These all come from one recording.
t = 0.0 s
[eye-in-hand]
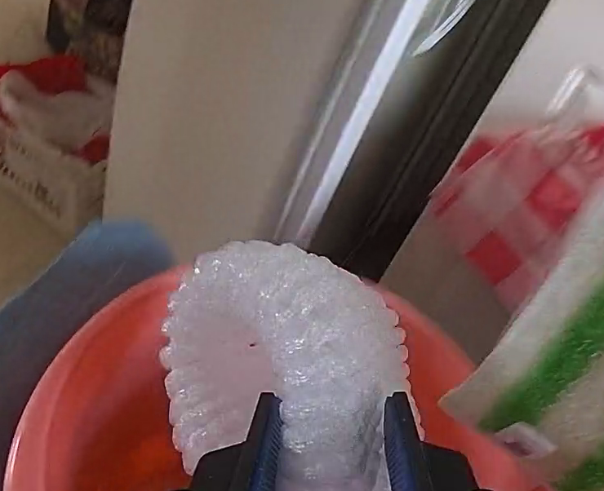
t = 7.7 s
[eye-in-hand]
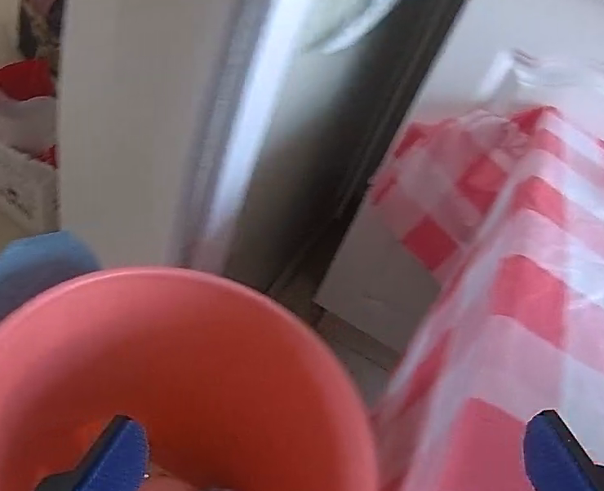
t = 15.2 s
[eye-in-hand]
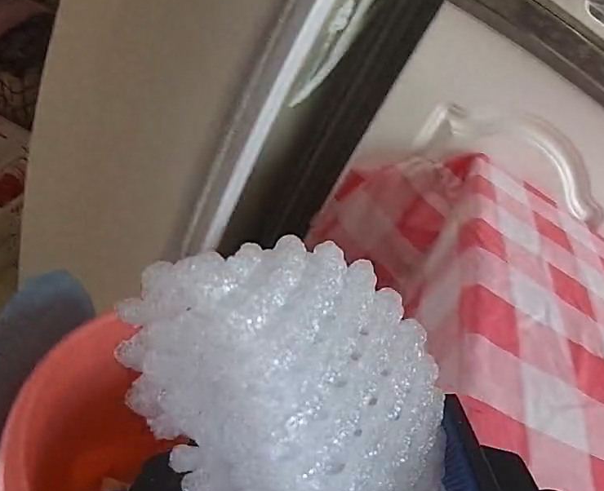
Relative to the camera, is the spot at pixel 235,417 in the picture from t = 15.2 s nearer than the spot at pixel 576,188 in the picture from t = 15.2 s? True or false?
True.
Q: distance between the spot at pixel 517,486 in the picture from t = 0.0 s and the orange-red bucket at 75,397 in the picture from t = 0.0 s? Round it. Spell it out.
Nineteen centimetres.
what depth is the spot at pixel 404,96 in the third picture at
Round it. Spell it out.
Sixty-one centimetres.
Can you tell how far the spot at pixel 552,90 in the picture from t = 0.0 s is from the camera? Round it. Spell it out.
Fifty centimetres.
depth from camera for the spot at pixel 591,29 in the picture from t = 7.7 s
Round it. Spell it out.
Forty-three centimetres.
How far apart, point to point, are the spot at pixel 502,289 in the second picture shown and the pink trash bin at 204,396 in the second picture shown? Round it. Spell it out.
Twenty-one centimetres.
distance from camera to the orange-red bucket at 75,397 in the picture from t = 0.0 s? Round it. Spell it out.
Sixteen centimetres.
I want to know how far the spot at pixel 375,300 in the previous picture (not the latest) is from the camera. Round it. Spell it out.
Seventy-five centimetres.
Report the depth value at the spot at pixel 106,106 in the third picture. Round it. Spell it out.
Forty-one centimetres.
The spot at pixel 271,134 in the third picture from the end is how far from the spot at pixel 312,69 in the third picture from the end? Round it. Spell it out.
Six centimetres.
